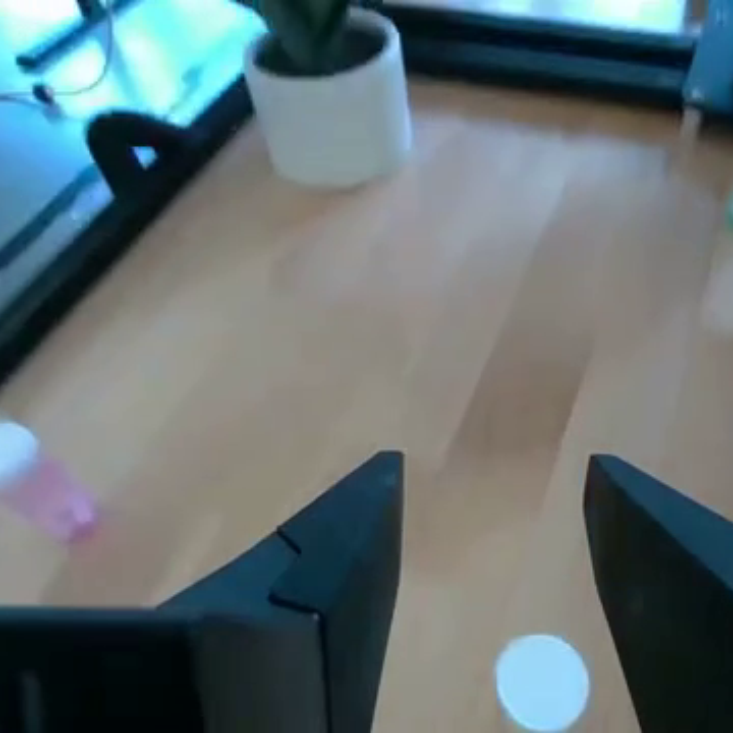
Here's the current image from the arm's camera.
What advance is still needed to bring the fingertips level with the pink bottle at pixel 5,453?
1: 68 mm
2: 253 mm
3: 131 mm
Answer: 3
What is the lateral distance, with direction, from the gripper tips to the pink bottle at pixel 5,453?
1: 179 mm to the right
2: 179 mm to the left
Answer: 2
